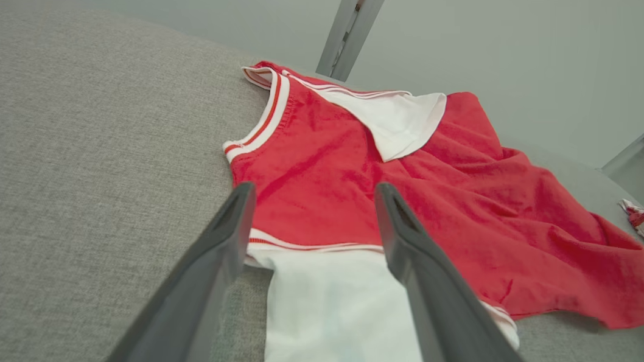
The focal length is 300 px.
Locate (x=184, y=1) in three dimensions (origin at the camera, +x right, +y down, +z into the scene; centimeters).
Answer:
(-26.0, -34.3, 53.3)

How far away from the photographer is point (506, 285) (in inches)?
7.89

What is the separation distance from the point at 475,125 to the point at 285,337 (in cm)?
31.3

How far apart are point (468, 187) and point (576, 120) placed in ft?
2.740

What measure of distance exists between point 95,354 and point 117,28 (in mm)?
300

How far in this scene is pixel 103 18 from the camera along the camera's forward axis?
0.283 meters

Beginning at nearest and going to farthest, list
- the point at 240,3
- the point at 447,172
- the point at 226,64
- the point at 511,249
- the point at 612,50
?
the point at 511,249 → the point at 447,172 → the point at 226,64 → the point at 240,3 → the point at 612,50

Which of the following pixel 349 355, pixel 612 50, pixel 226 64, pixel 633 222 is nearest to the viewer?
pixel 349 355

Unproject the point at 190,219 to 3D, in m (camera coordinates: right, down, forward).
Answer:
(-0.072, 0.021, 0.158)

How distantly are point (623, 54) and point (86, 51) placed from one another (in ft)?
3.467

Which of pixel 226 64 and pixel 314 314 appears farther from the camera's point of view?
pixel 226 64

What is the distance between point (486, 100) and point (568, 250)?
24.66 inches

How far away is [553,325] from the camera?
0.204 metres

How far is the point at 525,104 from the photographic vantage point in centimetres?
78.2

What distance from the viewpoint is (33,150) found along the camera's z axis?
0.494 feet

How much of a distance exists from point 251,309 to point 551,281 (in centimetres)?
20.6

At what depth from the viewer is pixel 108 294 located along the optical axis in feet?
0.400

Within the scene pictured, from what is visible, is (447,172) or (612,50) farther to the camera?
(612,50)

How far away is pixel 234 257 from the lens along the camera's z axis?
81 millimetres

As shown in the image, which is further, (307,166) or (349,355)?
(307,166)

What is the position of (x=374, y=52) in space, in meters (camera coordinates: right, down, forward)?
(0.114, -0.285, 0.648)

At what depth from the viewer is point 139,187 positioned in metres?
0.159

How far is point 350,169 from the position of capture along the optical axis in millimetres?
215
